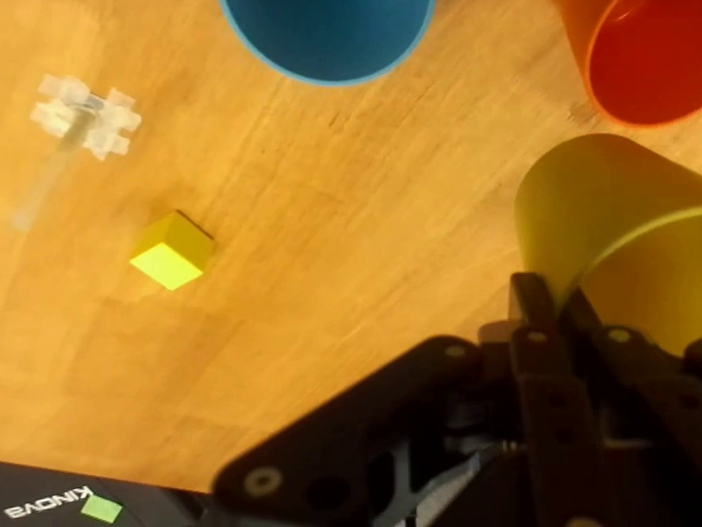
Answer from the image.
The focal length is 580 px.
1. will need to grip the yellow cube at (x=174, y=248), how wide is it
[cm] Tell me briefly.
About 4.4 centimetres.
